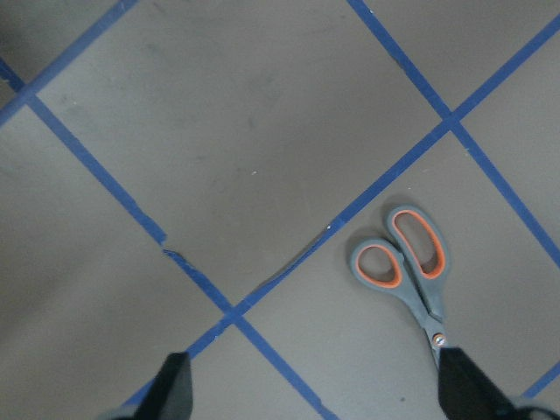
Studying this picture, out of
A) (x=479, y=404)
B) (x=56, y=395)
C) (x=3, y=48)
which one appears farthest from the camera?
(x=56, y=395)

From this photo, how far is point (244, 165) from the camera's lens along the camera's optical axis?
1.060ft

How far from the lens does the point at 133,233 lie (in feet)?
1.058

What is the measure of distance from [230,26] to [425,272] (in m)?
0.253

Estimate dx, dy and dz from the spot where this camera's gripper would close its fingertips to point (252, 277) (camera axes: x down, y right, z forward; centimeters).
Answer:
(-0.4, -3.6, 17.2)

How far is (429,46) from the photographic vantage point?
32.3 cm

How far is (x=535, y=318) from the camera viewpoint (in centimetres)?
35.1

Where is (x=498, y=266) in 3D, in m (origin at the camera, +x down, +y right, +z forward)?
(0.047, 0.185, 0.345)

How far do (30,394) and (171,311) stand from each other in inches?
5.26

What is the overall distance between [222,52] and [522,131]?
0.828 ft

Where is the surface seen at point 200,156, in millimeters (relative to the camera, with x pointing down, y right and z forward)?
(-44, -63, 320)

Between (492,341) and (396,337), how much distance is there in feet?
0.279

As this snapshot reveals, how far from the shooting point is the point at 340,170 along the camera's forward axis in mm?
328

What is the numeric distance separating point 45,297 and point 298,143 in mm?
236

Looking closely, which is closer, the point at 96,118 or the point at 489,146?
the point at 96,118

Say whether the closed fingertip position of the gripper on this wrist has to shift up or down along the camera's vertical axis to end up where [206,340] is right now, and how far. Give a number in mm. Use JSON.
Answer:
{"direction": "down", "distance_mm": 49}

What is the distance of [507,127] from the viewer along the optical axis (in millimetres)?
334

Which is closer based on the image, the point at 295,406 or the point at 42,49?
the point at 42,49

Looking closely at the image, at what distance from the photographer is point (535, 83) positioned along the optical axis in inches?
13.06

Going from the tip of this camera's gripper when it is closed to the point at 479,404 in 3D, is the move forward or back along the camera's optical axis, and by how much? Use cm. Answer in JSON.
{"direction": "back", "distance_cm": 4.5}

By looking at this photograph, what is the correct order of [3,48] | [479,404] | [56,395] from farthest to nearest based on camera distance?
[56,395] → [3,48] → [479,404]

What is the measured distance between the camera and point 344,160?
12.91 inches

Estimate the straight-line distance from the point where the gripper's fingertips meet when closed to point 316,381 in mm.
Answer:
203

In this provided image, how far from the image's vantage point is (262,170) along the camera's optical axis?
12.77 inches

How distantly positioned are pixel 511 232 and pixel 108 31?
362mm

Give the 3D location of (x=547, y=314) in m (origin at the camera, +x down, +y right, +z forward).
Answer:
(0.090, 0.232, 0.352)

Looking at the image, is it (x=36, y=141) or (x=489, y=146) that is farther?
(x=489, y=146)
